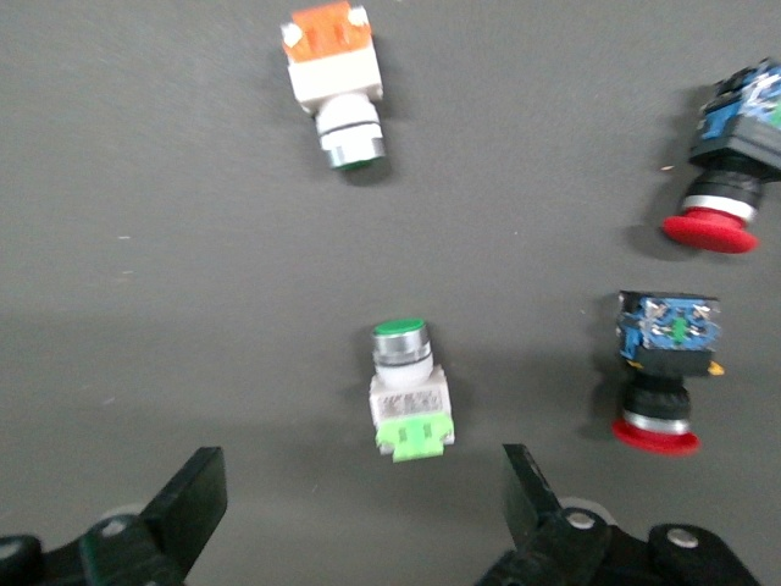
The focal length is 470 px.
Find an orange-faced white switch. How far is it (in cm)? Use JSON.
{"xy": [326, 42], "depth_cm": 19.4}
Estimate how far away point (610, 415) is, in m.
0.25
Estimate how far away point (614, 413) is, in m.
0.25
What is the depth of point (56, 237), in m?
0.23
